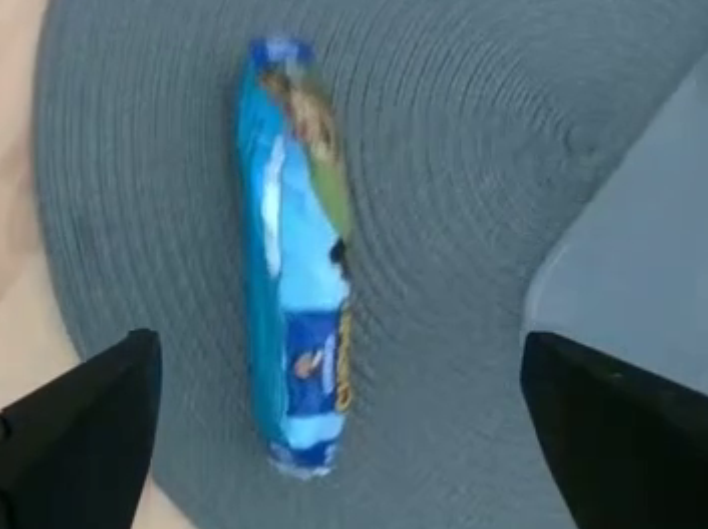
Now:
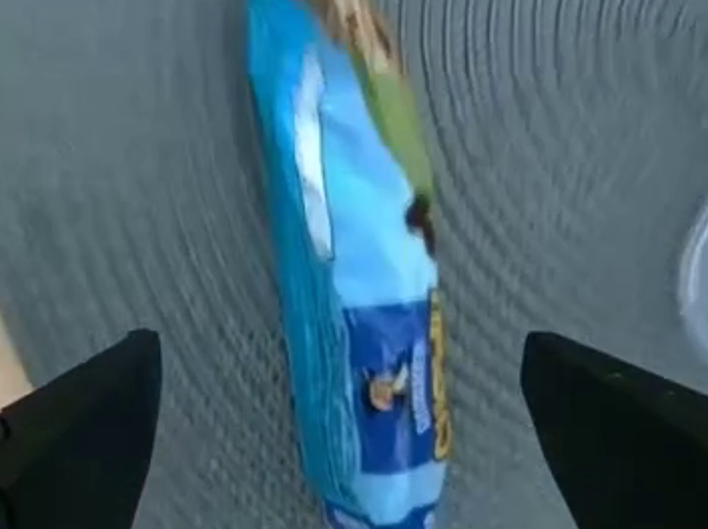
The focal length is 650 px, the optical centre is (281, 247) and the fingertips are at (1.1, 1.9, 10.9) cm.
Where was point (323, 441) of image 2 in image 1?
[266, 395]
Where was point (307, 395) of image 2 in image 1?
[258, 364]
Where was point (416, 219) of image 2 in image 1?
[337, 255]
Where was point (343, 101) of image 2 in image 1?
[296, 174]
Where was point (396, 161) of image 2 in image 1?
[327, 217]
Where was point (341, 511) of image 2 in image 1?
[274, 441]
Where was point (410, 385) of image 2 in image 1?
[321, 363]
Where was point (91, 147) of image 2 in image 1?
[122, 182]
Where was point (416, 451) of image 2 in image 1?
[323, 405]
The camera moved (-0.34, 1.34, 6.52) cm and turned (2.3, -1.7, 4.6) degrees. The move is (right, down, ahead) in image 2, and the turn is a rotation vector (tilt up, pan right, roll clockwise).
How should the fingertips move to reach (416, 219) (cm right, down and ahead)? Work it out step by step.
Same point in image 1: (337, 255)
Lens distortion: small
With the camera's turn undone = (337, 255) rotated by (-2.3, 1.7, -4.6) degrees = (358, 276)
Shift in x = 358 - 416 = -58 px
Pixels from centre = 358 - 281 = 77 px
Depth = (focal length * move right - pixels from centre * move ahead) / shift = (650 * (-0.34) - 77 * 6.52) / (-58) = (-221 - 502.04) / (-58) = -723.04 / (-58) = 12.5 cm
Right of the camera = (x - centre x) * depth / focal length = (416 - 281) * 12.5 / 650 = 2.6 cm
Down from the camera = (y - centre y) * depth / focal length = (219 - 247) * 12.5 / 650 = -0.5 cm
From the fingertips = (right, down, depth) - fingertips = (2.6, -0.5, 12.5) - (1.1, 1.9, 10.9) = (1.5, -2.4, 1.6) cm
Between the fingers? no
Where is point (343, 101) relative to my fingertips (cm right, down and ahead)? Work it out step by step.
Same point in image 1: (296, 174)
Lens distortion: small
With the camera's turn undone = (296, 174) rotated by (-2.3, 1.7, -4.6) degrees = (310, 198)
Shift in y = 198 - 101 = 97 px
Pixels from centre = 198 - 247 = -49 px
Depth = (focal length * move down - pixels from centre * move ahead) / shift = (650 * 1.34 - (-49) * 6.52) / 97 = (871 - (-319.48)) / 97 = 1190.48 / 97 = 12.3 cm
Right of the camera = (x - centre x) * depth / focal length = (343 - 281) * 12.3 / 650 = 1.2 cm
Down from the camera = (y - centre y) * depth / focal length = (101 - 247) * 12.3 / 650 = -2.8 cm
From the fingertips = (right, down, depth) - fingertips = (1.2, -2.8, 12.3) - (1.1, 1.9, 10.9) = (0.1, -4.7, 1.4) cm
Between the fingers? no
